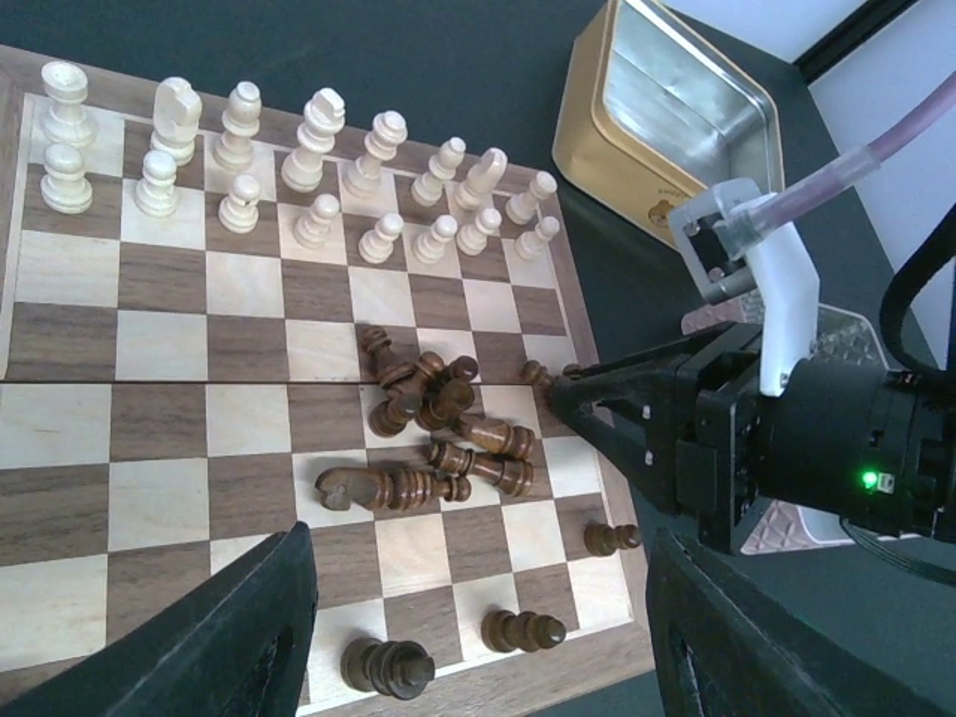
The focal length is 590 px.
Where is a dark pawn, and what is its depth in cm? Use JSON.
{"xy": [505, 631], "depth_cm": 23.3}
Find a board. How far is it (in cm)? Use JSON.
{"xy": [187, 377], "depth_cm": 22.0}
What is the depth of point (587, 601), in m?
0.27
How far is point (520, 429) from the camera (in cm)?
27.1
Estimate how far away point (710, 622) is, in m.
0.07
